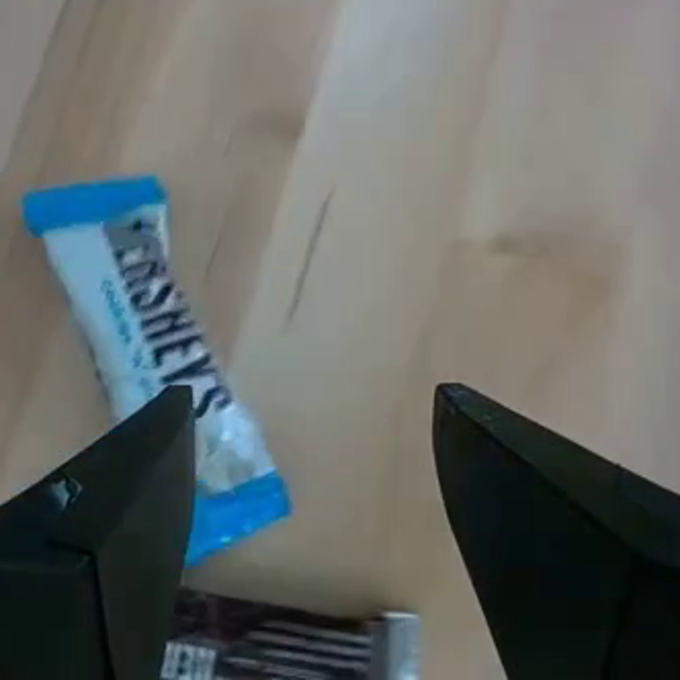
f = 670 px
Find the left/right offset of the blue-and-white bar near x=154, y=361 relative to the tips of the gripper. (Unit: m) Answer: 0.036 left
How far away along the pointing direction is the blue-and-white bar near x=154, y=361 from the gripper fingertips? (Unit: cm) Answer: 4.0
